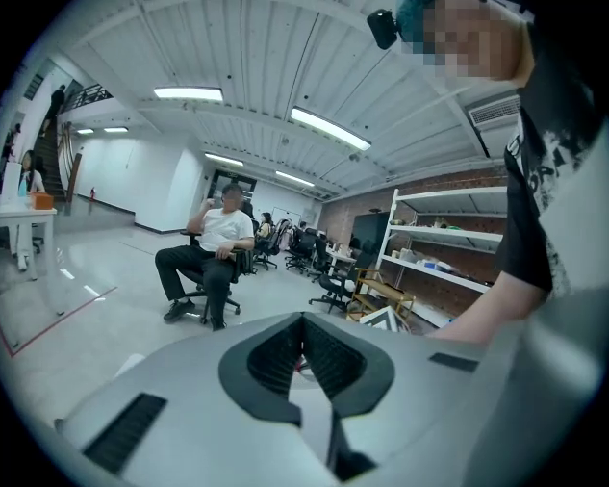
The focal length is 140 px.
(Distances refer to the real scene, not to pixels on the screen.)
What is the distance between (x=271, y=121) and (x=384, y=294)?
3152 millimetres

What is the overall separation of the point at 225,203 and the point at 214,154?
3.587 meters

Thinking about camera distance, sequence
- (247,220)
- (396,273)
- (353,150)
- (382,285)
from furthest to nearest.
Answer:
1. (353,150)
2. (396,273)
3. (382,285)
4. (247,220)

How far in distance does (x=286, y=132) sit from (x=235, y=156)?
2499mm

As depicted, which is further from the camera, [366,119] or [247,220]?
[366,119]

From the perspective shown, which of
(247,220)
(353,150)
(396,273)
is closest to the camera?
(247,220)

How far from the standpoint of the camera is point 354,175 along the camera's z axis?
3.692 m

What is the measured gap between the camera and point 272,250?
10.608 ft

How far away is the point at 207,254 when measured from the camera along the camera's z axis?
1160 millimetres

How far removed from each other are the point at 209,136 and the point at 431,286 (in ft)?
19.054

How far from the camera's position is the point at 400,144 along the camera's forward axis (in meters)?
1.939

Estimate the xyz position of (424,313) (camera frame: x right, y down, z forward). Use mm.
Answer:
(1229, 714, 1161)

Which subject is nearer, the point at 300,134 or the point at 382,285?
the point at 382,285

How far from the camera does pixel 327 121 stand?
1.588 metres

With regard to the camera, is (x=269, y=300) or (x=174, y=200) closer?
(x=269, y=300)

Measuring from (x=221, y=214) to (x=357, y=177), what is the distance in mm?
3727

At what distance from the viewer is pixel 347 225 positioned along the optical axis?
4197 mm

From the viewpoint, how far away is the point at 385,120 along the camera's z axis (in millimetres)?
1572

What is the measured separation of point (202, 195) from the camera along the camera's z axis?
463.4cm

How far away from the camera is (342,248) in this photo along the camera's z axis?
3773 mm

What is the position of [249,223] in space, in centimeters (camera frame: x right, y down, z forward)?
(-55.1, -19.9, 140.0)

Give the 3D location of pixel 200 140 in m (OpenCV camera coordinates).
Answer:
(-3.091, -3.101, 3.220)

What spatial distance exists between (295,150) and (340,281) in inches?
125.68
